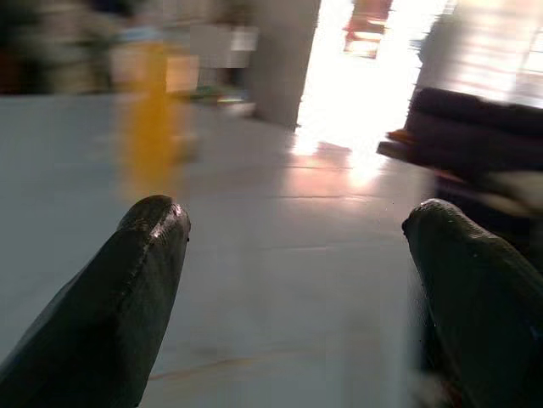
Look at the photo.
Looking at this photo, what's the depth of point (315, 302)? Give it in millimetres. 251 mm
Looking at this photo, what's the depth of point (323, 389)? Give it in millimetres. 185 mm
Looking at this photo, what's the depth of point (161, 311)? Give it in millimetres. 80 mm
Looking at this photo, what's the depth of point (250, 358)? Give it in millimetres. 192 mm
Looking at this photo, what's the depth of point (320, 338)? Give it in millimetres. 219 mm
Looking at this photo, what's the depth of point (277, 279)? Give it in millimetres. 268 mm
